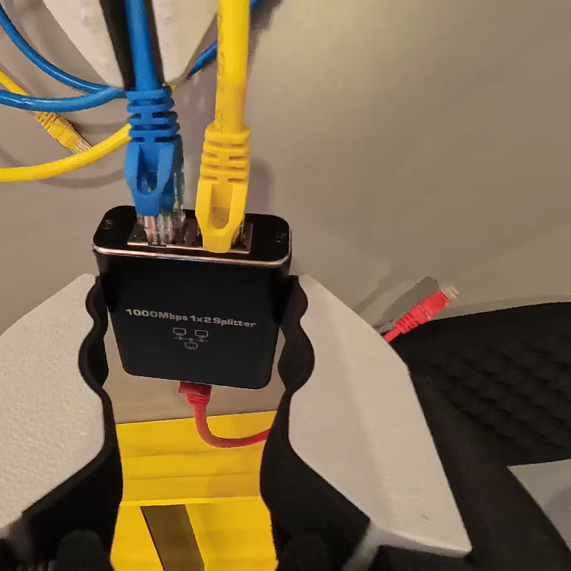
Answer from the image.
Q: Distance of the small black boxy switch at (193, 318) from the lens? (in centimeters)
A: ~12.4 centimeters
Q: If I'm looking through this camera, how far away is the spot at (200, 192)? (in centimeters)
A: ~10.3 centimeters
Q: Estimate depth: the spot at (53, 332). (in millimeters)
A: ~90 millimeters
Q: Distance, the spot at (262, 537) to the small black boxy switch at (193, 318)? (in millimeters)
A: ~379 millimeters
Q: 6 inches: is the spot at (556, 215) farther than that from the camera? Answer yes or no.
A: yes
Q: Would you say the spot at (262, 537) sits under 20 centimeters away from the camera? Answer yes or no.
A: no
